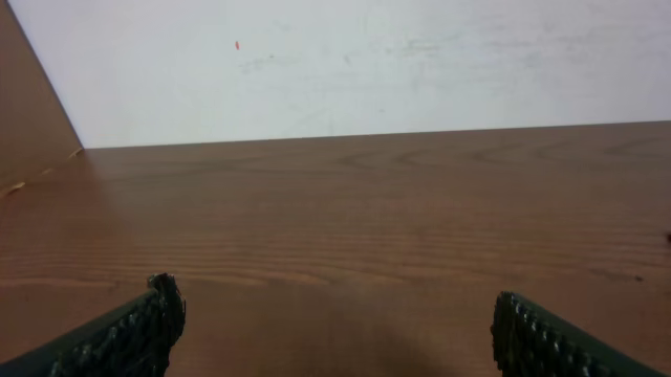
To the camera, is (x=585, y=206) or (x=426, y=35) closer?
(x=585, y=206)

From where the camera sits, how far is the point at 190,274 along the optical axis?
0.343m

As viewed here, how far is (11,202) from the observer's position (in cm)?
50.7

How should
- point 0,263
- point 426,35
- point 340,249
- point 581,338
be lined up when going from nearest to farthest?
1. point 581,338
2. point 340,249
3. point 0,263
4. point 426,35

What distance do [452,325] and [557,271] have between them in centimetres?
12.2

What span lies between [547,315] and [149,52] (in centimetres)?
66.4

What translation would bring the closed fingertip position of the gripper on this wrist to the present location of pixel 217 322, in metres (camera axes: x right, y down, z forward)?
(-0.102, 0.081, 0.196)

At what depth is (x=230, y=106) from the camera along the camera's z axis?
60.7cm

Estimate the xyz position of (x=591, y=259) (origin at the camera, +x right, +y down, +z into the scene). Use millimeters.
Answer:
(242, 67, 321)

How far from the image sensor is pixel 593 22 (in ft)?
1.651

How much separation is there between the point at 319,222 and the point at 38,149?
53.6 centimetres

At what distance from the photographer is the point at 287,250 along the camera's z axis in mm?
365

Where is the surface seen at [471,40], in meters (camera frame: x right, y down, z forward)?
(0.207, -0.231, 0.526)

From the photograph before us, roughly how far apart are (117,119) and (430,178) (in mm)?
578

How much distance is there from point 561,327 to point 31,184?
0.733m

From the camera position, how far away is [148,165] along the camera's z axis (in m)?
0.581

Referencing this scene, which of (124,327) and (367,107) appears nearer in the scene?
(124,327)

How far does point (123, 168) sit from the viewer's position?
582 millimetres

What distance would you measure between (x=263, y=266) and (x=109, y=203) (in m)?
0.288

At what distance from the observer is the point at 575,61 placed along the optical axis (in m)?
0.532

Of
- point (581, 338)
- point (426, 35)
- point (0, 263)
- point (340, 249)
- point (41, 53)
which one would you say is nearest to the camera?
point (581, 338)

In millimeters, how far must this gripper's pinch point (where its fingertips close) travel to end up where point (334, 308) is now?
211

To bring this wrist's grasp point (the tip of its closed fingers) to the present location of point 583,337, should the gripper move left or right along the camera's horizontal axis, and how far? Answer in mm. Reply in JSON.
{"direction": "right", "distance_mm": 51}

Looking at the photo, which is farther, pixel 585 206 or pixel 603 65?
pixel 603 65

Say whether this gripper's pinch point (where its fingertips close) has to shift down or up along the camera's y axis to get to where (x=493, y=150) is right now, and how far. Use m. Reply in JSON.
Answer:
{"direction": "up", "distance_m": 0.094}

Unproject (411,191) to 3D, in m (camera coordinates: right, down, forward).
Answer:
(0.097, 0.003, 0.447)

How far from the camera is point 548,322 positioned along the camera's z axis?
0.076 m
